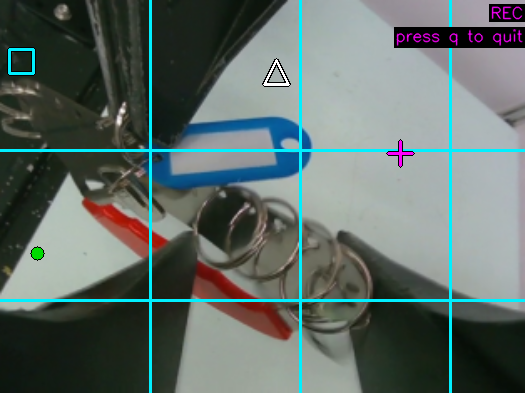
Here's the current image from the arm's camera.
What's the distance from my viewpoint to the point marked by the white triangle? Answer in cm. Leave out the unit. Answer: 45.4
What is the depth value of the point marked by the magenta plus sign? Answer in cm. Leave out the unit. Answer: 53.3
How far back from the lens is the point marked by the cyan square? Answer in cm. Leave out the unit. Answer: 31.1
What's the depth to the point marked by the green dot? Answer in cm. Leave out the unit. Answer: 29.0
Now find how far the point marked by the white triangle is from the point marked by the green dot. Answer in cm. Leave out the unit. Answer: 33.2
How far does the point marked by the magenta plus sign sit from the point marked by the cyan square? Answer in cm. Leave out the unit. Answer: 48.0
